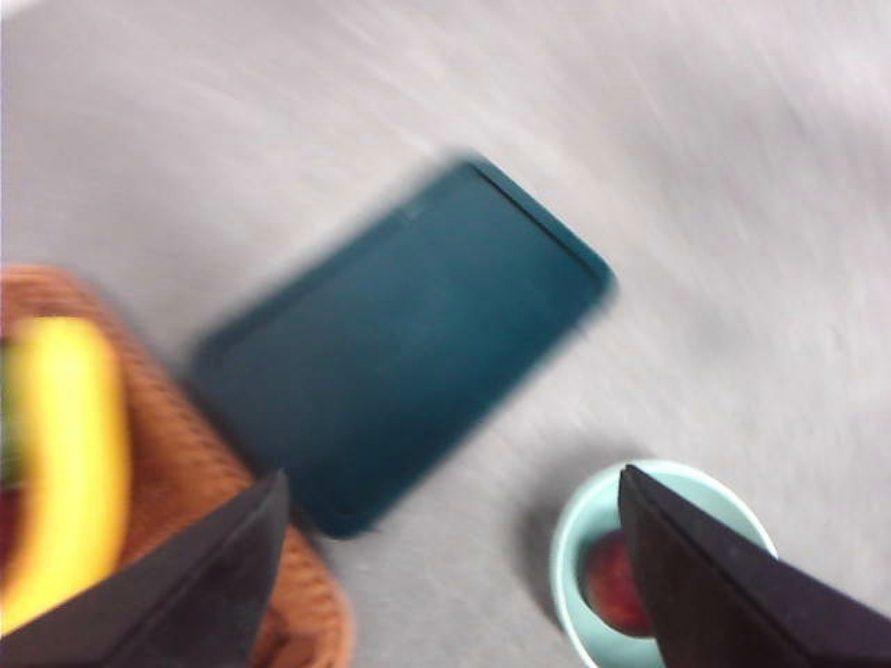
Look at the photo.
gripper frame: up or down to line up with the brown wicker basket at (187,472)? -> down
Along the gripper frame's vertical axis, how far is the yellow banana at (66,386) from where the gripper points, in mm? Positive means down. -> 66
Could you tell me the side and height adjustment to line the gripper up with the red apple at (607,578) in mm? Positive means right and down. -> 78, 165
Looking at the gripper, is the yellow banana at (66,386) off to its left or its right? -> left
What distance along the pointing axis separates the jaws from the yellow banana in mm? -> 186
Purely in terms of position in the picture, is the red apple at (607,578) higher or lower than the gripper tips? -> lower
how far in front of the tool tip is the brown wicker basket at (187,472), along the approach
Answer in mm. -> 191
